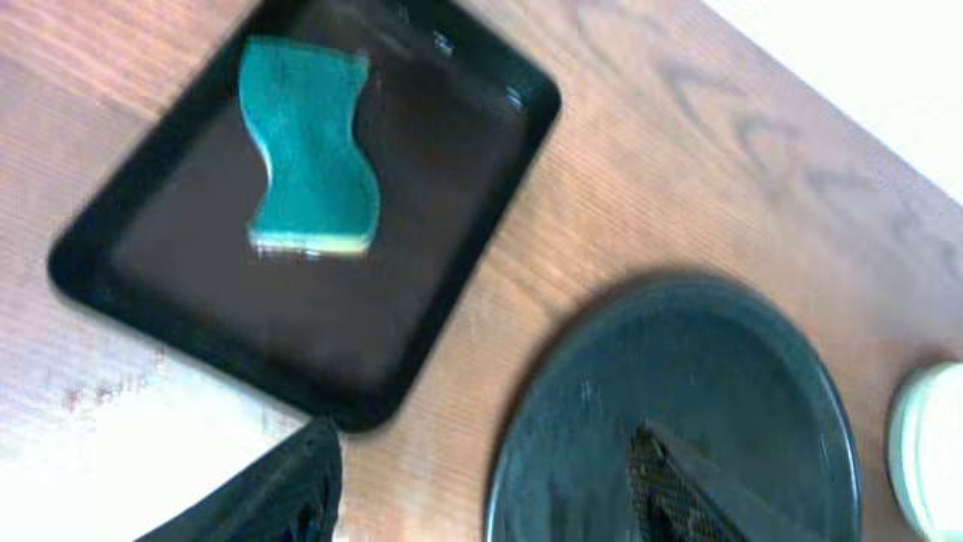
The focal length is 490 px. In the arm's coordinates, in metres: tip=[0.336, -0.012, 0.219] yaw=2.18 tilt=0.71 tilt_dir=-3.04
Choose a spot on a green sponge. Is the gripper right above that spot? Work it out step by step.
Green sponge: pixel (303, 80)
Going straight down, the gripper lands at: (340, 374)
Error right in the image ≈ -0.034 m
Error up in the image ≈ 0.169 m
Image right, in the arm's axes = (cos(yaw), sin(yaw)) = (cos(2.18), sin(2.18)) = (-0.572, 0.820)
Image up, in the arm's axes = (-sin(yaw), cos(yaw)) = (-0.820, -0.572)
Move = error right · image right + error up · image up = -0.034 · (-0.572, 0.820) + 0.169 · (-0.820, -0.572) = (-0.119, -0.125) m
Goal = tip + move = (0.336, -0.012) + (-0.119, -0.125) = (0.217, -0.137) m
Length of the move = √((-0.119)² + (-0.125)²) = 0.173 m
Lined up (within 0.02 m)? 0.173 ≥ 0.02, so no
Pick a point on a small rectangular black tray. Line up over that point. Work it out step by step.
Small rectangular black tray: pixel (319, 328)
Going straight down, the gripper lands at: (340, 374)
Error right in the image ≈ -0.014 m
Error up in the image ≈ 0.027 m
Image right, in the arm's axes = (cos(yaw), sin(yaw)) = (cos(2.18), sin(2.18)) = (-0.572, 0.820)
Image up, in the arm's axes = (-sin(yaw), cos(yaw)) = (-0.820, -0.572)
Move = error right · image right + error up · image up = -0.014 · (-0.572, 0.820) + 0.027 · (-0.820, -0.572) = (-0.014, -0.027) m
Goal = tip + move = (0.336, -0.012) + (-0.014, -0.027) = (0.322, -0.039) m
Length of the move = √((-0.014)² + (-0.027)²) = 0.030 m
Lined up already (within 0.02 m)? 0.030 ≥ 0.02, so no
